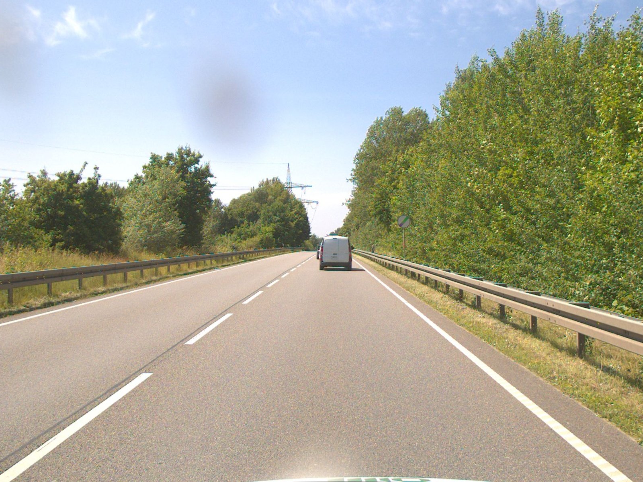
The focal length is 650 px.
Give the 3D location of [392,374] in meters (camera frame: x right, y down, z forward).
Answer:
(0.82, 1.47, 7.47)

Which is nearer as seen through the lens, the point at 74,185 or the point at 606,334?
the point at 606,334

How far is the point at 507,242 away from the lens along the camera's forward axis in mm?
17807

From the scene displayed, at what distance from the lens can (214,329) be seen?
1126cm

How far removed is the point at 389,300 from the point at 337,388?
10273mm

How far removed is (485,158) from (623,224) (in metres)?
8.83

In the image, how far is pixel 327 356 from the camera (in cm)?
854

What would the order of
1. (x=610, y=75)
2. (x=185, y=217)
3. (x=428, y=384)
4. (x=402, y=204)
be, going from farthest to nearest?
(x=185, y=217)
(x=402, y=204)
(x=610, y=75)
(x=428, y=384)

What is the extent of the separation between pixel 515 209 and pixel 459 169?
5.51 m

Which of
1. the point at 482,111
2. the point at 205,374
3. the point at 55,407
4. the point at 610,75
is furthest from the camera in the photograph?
the point at 482,111

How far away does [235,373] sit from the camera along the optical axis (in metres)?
7.50

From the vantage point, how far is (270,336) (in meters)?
10.5

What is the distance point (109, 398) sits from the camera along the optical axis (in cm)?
623

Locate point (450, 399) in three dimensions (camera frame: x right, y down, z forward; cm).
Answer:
(125, 147, 626)

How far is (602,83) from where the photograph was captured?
14.1m

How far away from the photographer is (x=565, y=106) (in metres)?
18.9

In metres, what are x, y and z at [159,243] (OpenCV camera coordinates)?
(-10.63, 0.15, 43.09)

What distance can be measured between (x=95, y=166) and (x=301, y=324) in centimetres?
2594

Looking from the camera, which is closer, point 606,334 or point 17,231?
point 606,334

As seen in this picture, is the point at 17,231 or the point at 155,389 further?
the point at 17,231

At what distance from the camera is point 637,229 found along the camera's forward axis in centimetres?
1024

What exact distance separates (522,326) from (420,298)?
6.47m

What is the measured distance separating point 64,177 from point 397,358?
93.7ft
